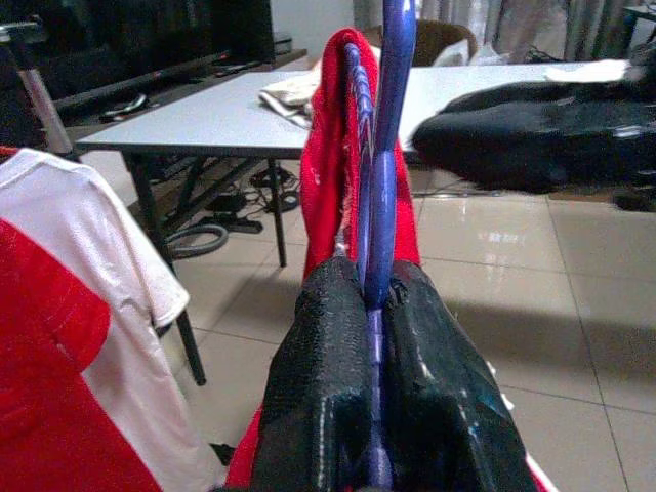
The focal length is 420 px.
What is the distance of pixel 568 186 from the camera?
0.425ft

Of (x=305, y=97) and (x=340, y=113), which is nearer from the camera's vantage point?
(x=340, y=113)

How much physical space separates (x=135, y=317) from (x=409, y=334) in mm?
585

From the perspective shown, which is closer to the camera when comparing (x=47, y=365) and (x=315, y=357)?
(x=315, y=357)

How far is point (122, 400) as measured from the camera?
62.1 cm

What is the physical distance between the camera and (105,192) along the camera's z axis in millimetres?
487

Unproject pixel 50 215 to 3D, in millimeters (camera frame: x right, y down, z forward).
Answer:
(-323, -39, 472)

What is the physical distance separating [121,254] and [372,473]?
1.776 feet

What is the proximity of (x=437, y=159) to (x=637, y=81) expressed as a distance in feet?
0.221

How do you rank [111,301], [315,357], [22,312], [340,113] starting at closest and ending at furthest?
[315,357]
[340,113]
[22,312]
[111,301]

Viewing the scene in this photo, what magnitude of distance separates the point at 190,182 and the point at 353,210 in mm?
827

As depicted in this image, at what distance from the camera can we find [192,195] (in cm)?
92.0

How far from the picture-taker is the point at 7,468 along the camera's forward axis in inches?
17.85

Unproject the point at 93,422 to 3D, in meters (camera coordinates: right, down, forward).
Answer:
(-0.283, 0.205, 0.489)

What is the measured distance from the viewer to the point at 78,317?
0.441 metres

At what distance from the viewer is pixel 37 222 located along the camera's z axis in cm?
46.9

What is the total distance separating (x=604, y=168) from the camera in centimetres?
11.9

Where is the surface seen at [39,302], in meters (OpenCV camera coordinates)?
(-0.292, 0.053, 0.410)

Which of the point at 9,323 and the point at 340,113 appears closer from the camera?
the point at 340,113

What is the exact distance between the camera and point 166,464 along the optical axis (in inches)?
28.63

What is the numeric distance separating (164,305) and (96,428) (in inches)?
6.59

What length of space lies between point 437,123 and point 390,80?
0.085 meters

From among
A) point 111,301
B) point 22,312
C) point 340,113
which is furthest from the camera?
point 111,301
